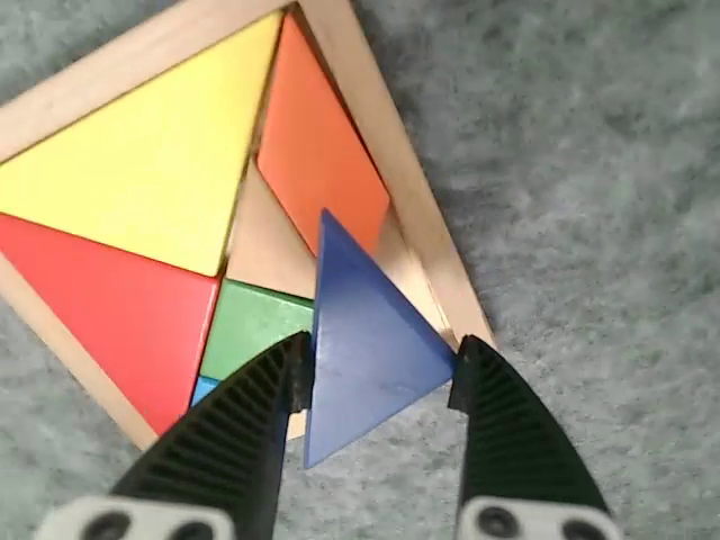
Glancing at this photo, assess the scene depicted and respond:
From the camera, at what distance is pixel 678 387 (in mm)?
167

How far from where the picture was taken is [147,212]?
141 millimetres

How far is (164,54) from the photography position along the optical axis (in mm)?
122

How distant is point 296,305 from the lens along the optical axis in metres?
0.153

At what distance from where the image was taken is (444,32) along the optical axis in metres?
0.125

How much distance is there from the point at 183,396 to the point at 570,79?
149mm

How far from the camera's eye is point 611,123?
5.17 inches

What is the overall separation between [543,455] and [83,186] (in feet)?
0.423

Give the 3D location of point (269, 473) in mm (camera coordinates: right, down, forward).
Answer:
(-15, 36, 88)

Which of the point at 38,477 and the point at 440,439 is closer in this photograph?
the point at 440,439

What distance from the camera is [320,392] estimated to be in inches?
4.83

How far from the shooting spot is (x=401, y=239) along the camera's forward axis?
14.5cm

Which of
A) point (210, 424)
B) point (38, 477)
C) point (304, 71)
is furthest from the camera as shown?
point (38, 477)

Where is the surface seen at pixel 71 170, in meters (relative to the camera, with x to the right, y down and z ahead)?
(-0.076, -0.025, 0.137)

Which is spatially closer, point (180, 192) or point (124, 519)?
point (124, 519)

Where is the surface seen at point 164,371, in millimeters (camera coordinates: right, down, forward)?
(-62, 35, 167)

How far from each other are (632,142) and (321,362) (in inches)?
3.85

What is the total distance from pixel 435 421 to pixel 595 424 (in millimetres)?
54

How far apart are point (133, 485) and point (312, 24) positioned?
0.100m

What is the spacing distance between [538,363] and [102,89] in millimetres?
149

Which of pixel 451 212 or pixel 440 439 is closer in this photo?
pixel 451 212

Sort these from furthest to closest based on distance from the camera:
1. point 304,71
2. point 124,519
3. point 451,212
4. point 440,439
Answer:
point 440,439 > point 451,212 > point 304,71 > point 124,519

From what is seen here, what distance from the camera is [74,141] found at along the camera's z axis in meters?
0.133
